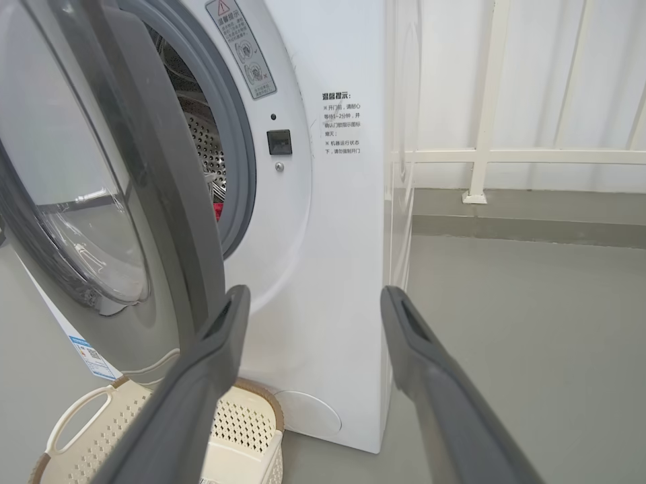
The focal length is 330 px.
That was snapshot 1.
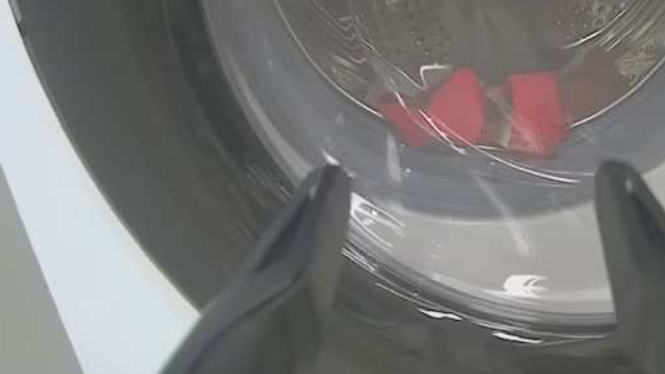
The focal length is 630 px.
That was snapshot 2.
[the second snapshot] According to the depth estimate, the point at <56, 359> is 705 mm from the camera.
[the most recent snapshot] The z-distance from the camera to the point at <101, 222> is 430 mm.
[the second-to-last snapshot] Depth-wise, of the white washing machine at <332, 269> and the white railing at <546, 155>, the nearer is the white washing machine.
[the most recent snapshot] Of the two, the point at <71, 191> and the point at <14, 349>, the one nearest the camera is the point at <71, 191>.
